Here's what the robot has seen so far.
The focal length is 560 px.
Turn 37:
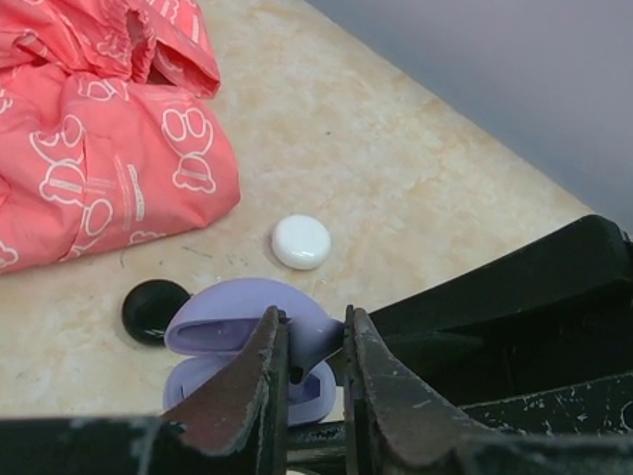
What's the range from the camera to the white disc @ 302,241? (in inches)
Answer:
17.6 inches
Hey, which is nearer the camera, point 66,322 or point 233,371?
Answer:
Point 233,371
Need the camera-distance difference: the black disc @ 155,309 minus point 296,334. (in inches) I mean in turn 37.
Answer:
9.0 inches
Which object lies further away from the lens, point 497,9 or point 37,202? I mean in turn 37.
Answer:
Point 497,9
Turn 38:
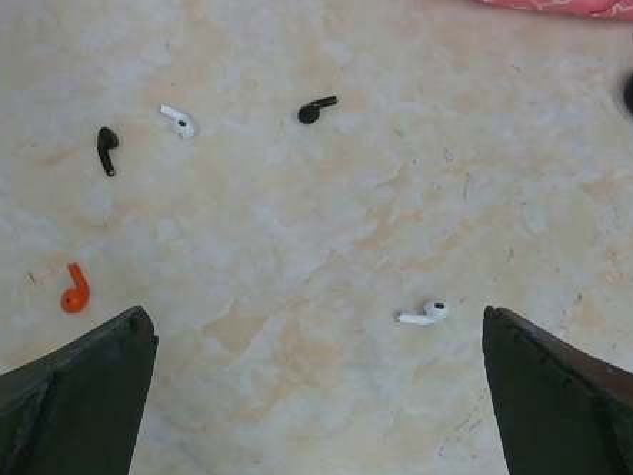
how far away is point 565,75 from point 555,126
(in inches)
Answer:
1.7 inches
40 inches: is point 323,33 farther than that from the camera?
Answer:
Nope
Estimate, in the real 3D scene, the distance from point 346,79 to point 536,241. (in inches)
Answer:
6.9 inches
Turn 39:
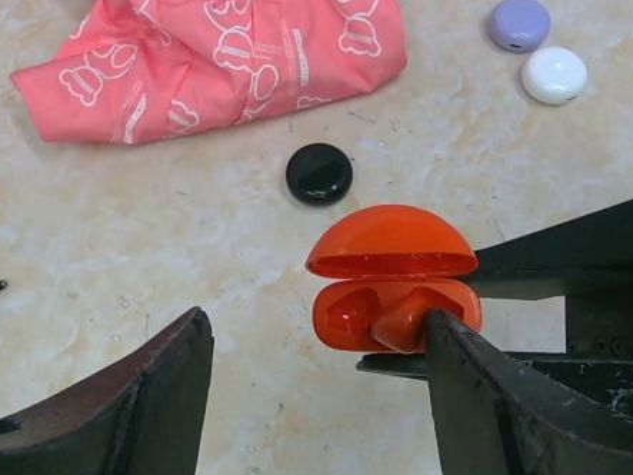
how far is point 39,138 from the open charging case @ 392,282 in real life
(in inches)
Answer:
15.1 inches
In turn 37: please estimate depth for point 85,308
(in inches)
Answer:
15.0 inches
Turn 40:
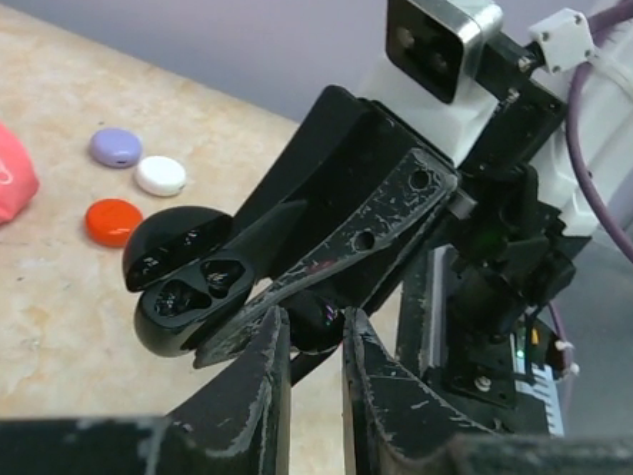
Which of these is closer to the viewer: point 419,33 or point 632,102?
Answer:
Point 419,33
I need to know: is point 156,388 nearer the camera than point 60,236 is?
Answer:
Yep
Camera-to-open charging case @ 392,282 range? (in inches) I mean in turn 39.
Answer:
6.2 inches
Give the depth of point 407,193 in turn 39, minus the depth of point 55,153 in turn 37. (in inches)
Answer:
2.4 inches
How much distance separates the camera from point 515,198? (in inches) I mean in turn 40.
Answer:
13.2 inches
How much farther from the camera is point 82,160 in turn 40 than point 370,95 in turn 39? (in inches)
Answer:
3.8 inches
